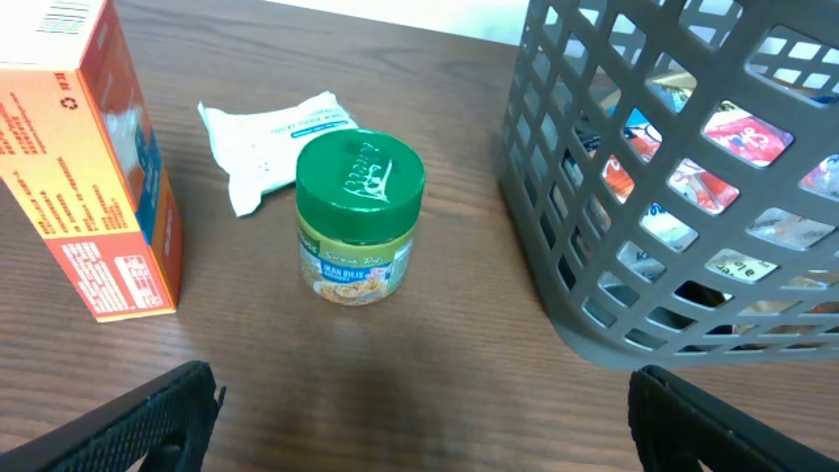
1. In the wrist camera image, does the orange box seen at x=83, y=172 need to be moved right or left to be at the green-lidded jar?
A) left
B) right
B
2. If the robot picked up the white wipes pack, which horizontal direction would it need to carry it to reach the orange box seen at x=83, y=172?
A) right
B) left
B
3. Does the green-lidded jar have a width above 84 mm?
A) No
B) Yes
A
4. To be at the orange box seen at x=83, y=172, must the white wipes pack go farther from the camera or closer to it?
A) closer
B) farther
A
